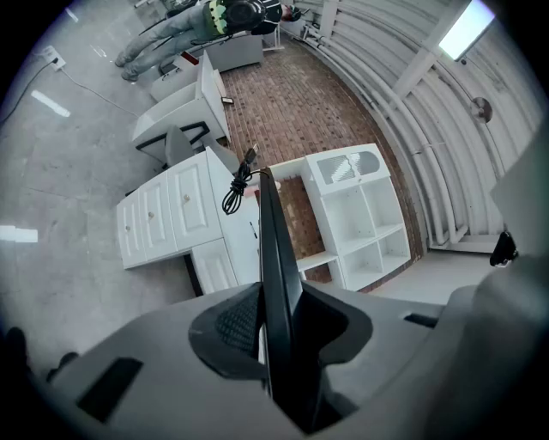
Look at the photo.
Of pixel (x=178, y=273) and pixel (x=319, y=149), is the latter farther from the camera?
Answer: Yep
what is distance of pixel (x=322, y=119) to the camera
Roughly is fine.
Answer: The depth is 1.24 m.
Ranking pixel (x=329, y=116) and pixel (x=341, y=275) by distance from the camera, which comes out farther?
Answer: Pixel (x=329, y=116) is farther.
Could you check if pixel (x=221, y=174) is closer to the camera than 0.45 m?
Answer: Nope
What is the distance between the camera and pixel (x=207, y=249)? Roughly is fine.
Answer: That's 0.46 m.
